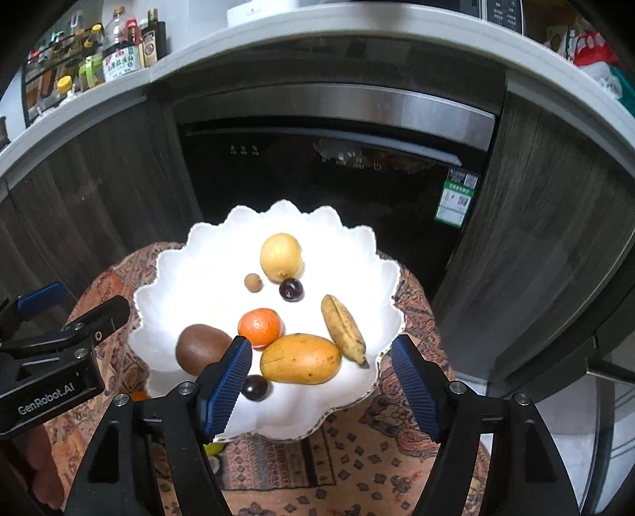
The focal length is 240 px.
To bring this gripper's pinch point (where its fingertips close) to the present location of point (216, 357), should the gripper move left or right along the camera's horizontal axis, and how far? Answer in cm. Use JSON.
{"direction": "left", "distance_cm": 9.6}

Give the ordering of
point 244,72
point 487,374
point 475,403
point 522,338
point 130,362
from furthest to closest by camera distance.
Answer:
1. point 487,374
2. point 522,338
3. point 244,72
4. point 130,362
5. point 475,403

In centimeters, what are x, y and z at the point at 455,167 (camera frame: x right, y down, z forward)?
(17.7, -13.9, 26.4)

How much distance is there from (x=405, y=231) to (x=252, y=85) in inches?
13.62

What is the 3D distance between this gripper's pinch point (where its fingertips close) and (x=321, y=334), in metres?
0.130

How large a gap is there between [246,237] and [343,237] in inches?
5.17

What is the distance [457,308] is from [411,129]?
13.62 inches

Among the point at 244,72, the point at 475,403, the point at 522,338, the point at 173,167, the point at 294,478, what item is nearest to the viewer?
the point at 475,403

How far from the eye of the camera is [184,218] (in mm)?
592

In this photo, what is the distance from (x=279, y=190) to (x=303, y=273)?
0.204 m

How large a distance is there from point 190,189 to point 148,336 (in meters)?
0.465

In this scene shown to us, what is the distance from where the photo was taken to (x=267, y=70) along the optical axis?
0.870 feet

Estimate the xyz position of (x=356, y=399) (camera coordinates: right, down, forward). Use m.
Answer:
(0.026, 0.089, 0.156)

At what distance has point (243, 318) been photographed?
8.96 inches

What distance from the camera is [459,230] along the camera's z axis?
1.065 feet

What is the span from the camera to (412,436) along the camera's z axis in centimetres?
18.3

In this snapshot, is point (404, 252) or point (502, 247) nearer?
point (502, 247)

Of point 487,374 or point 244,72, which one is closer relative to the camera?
point 244,72

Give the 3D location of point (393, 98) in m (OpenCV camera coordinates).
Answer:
(0.091, -0.217, 0.237)

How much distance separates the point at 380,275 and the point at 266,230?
0.165 m

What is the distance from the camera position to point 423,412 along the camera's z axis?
73 mm

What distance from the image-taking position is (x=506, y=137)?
20.0 cm

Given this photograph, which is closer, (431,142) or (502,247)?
(431,142)

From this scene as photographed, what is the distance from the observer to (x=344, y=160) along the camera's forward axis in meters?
0.336

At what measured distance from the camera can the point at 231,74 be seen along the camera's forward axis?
0.938 ft

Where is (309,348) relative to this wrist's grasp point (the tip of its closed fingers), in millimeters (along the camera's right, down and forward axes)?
(-11, 30, 80)

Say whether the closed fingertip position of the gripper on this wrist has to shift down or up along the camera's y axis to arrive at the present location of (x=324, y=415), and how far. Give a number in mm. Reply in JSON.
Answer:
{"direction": "down", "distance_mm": 67}
